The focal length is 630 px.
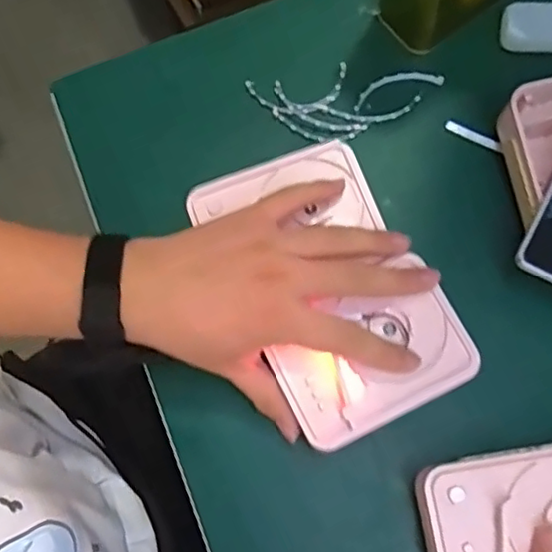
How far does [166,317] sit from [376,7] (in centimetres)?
32.1

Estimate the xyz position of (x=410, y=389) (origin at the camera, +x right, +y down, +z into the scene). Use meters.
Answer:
(0.088, 0.075, 0.404)

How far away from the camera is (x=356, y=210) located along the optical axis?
44.6cm

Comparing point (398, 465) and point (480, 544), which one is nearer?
point (480, 544)

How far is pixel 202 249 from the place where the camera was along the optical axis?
39.2 cm

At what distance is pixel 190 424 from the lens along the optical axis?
44.3 centimetres

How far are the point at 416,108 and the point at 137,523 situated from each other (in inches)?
16.04

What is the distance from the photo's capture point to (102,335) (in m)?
0.394

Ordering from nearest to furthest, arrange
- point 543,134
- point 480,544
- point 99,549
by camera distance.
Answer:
point 480,544 < point 99,549 < point 543,134

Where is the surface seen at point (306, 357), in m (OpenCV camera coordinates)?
(0.021, 0.056, 0.420)

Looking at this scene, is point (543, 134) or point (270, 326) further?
point (543, 134)

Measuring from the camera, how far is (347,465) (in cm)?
43.1

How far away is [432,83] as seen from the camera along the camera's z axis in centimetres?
51.0

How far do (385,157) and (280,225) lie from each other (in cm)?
14.3

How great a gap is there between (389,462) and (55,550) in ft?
0.736

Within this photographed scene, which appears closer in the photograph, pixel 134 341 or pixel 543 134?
pixel 134 341

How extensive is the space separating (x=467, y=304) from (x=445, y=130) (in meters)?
0.140

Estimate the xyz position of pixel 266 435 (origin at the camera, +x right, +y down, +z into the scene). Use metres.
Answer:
(-0.007, 0.115, 0.442)

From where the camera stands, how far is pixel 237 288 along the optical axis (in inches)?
15.04

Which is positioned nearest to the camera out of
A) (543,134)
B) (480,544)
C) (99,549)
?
(480,544)

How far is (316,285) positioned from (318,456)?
12.5cm

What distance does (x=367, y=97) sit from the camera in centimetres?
51.1

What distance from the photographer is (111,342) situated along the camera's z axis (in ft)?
1.312
